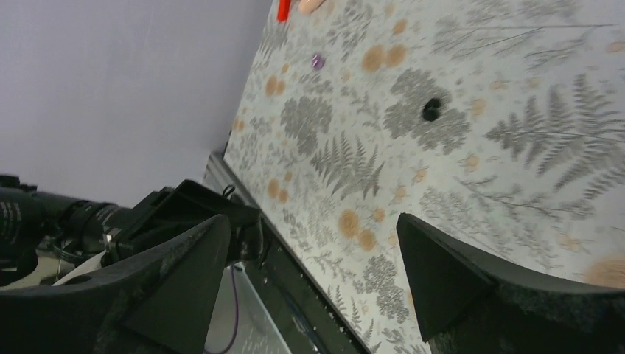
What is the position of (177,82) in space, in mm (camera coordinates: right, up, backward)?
(-333, 235, -763)

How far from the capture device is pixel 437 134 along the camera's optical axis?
14.41 inches

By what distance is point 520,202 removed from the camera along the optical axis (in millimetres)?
294

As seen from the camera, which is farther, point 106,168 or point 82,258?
point 106,168

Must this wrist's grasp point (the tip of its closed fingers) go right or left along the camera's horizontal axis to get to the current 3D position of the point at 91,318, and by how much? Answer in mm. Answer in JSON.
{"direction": "left", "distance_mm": 40}

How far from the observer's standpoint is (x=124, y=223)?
24.7 cm

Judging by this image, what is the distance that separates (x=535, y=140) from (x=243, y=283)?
0.58 metres

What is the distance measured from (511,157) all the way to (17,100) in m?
0.85

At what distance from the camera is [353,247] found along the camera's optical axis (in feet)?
1.47

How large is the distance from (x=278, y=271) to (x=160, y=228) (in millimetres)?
361

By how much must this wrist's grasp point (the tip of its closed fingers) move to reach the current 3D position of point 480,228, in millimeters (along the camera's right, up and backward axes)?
(167, -30, -170)

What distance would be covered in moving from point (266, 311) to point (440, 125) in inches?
17.90

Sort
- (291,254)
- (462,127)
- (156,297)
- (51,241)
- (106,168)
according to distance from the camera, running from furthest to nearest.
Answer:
(106,168) > (291,254) > (462,127) > (51,241) > (156,297)

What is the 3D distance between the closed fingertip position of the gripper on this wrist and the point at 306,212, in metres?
0.39

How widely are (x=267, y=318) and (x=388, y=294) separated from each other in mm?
291

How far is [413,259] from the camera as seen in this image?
12.7 centimetres

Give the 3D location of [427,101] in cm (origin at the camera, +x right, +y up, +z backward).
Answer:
(13.3, 9.5, -38.0)

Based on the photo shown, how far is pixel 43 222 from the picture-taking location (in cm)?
25.1

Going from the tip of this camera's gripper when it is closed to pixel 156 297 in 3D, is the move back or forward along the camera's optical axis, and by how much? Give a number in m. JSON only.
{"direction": "back", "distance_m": 0.068}

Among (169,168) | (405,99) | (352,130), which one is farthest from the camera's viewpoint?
(169,168)

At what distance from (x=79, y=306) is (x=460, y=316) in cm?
8.7

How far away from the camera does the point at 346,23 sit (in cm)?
50.5

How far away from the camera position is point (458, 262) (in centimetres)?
8.6

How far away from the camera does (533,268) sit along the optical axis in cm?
28.1

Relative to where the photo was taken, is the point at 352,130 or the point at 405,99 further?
the point at 352,130

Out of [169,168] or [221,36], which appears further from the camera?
[169,168]

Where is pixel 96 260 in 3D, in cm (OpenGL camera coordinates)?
(-16.2, -5.9, -23.4)
